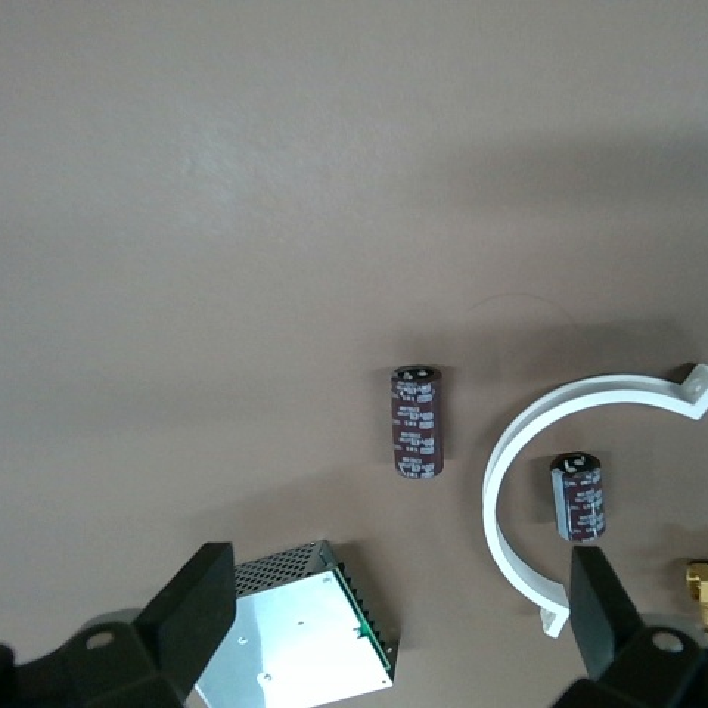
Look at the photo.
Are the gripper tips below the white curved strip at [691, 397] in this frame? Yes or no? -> yes
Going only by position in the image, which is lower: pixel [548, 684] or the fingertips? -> pixel [548, 684]
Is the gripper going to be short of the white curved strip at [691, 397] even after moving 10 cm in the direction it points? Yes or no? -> yes
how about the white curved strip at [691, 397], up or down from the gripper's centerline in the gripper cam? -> up
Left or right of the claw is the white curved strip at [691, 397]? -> right
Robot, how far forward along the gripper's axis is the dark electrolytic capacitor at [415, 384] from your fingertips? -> 15.6 cm
